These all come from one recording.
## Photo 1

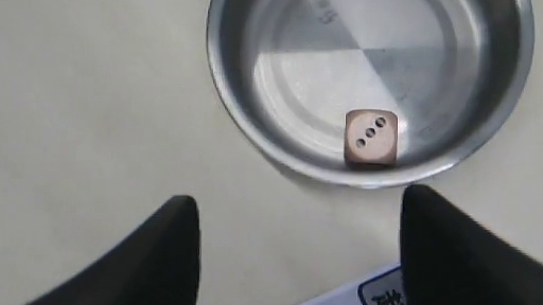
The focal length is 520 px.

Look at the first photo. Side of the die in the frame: right.
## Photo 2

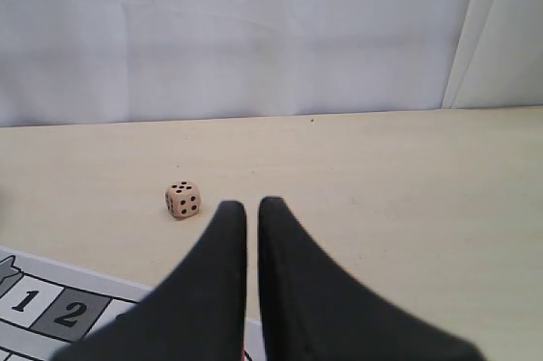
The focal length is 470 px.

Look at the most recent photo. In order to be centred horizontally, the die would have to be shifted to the right.
